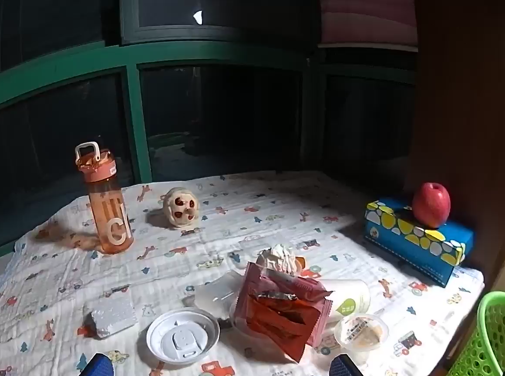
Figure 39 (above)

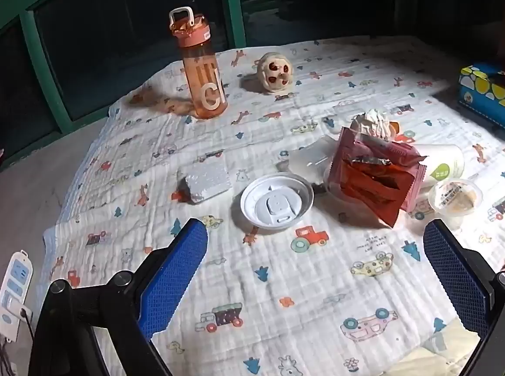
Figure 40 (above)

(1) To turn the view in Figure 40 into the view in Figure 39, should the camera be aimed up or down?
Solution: Up.
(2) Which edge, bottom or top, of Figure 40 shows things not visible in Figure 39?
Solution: Bottom.
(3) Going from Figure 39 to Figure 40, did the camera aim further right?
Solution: No.
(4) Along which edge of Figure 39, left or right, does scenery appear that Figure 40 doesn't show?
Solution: Right.
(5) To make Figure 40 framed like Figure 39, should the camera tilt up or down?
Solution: Up.
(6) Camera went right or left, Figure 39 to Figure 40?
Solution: Left.
